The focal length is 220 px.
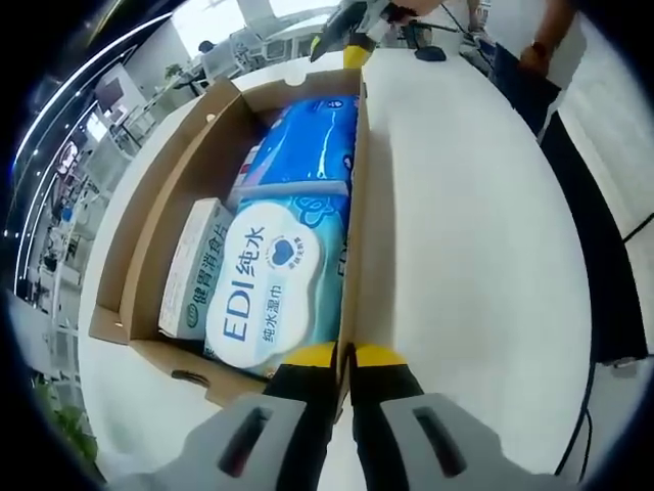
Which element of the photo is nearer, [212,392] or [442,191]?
[212,392]

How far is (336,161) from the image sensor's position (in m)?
0.155

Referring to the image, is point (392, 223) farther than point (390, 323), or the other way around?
point (392, 223)

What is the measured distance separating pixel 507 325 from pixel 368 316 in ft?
0.417

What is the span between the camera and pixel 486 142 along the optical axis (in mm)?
217

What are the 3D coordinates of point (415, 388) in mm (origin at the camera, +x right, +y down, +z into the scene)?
(27, 49, 61)

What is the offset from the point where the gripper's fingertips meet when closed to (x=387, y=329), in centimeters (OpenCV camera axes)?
(4.1, 1.3, 3.4)

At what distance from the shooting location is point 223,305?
121 millimetres

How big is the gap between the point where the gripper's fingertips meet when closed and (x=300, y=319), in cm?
2.5

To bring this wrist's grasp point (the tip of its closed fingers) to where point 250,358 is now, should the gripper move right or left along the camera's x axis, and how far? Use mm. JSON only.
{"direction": "left", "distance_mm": 49}

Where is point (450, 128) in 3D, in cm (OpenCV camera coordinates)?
(15.3, -16.7, 23.5)

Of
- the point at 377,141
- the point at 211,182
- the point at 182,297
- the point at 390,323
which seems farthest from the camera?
the point at 377,141

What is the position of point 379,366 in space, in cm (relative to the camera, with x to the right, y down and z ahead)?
(1.6, 4.8, 7.7)

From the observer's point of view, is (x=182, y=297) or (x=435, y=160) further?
(x=435, y=160)

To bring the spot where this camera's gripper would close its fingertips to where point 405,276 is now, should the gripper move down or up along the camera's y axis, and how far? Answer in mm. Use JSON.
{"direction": "up", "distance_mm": 28}

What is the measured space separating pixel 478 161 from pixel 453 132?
0.191 feet

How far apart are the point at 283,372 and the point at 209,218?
0.441 ft

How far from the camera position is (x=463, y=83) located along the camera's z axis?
29.1 cm

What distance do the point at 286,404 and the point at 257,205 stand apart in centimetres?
13.1

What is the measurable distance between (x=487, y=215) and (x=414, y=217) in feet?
0.268

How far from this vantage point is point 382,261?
0.181 meters

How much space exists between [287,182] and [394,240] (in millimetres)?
103

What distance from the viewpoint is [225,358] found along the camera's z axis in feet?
0.356

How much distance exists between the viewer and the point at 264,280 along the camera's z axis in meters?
0.122

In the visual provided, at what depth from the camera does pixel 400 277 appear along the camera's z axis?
0.173 meters

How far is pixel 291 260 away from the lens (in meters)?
0.125

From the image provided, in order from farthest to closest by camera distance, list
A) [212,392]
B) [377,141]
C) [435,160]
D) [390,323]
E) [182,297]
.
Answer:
[377,141], [435,160], [390,323], [182,297], [212,392]
